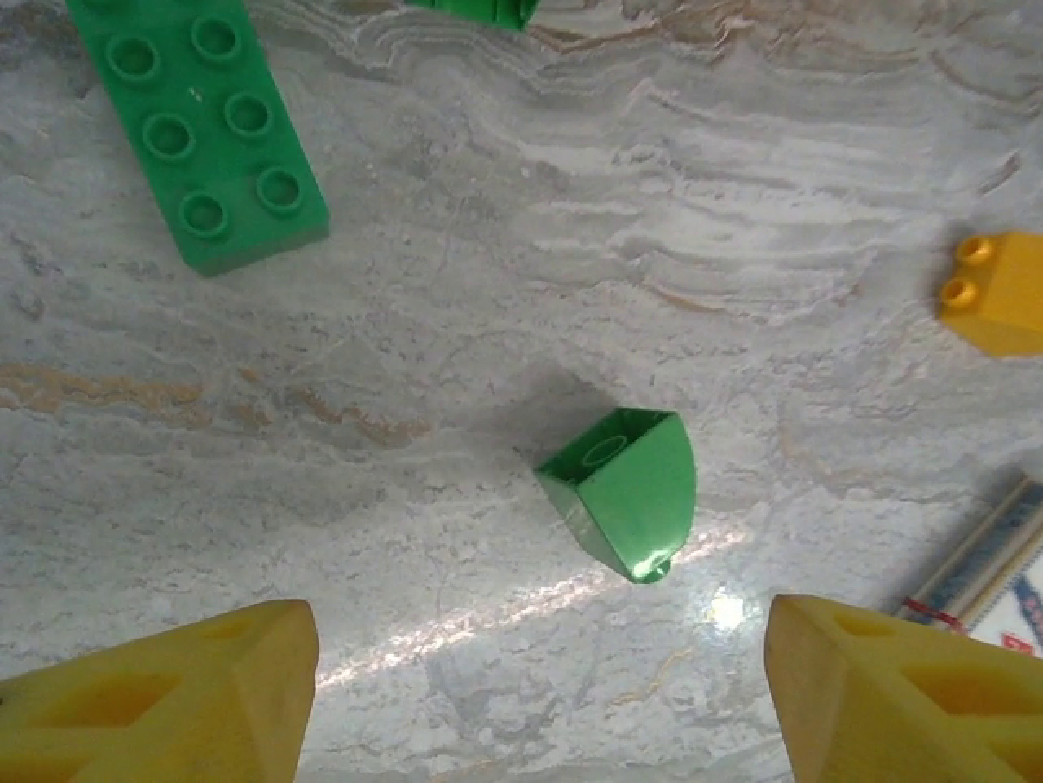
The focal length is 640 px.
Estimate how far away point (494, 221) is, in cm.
17.0
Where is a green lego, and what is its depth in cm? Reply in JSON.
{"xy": [189, 85], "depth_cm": 13.1}
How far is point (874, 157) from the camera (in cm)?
20.8
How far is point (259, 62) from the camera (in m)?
0.135
